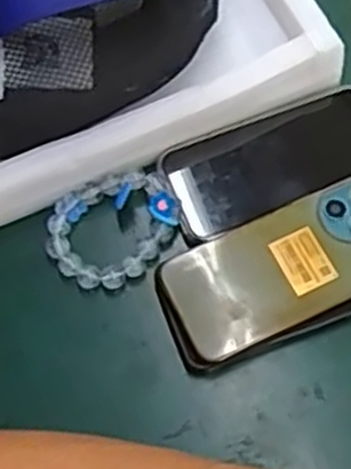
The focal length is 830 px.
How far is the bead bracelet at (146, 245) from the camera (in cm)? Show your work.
Edge pixels: (46, 230), (178, 230)
Real span ≈ 8.6 cm
Apparent span = 178 - 46 = 132 px
Depth = focal length · real span / apparent span = 830 · 8.6 / 132 = 54.1 cm
